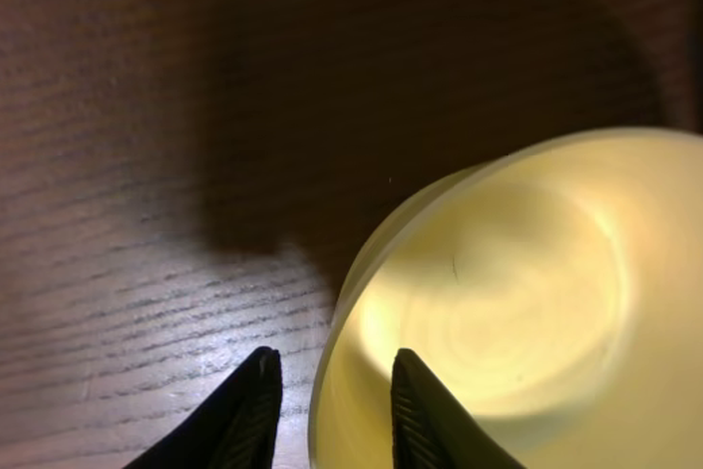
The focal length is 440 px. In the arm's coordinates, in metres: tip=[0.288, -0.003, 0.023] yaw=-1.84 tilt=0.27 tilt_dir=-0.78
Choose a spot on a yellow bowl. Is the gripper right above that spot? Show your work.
Yellow bowl: at (561, 272)
Where the gripper would land: (314, 319)
Gap right in the image ≈ 0.063 m
Gap up in the image ≈ 0.019 m
Image right, in the arm's axes = (cos(yaw), sin(yaw)) = (cos(-1.84), sin(-1.84)) = (-0.266, -0.964)
Image up, in the arm's axes = (-sin(yaw), cos(yaw)) = (0.964, -0.266)
Move = gap right * image right + gap up * image up = 0.063 * (-0.266, -0.964) + 0.019 * (0.964, -0.266) = (0.002, -0.066) m
New position = tip + move = (0.288, -0.003) + (0.002, -0.066) = (0.290, -0.069) m
Distance to move = sqrt(0.002^2 + (-0.066)^2) = 0.066 m
Lined up (within 0.02 m)? 0.066 >= 0.02, so no
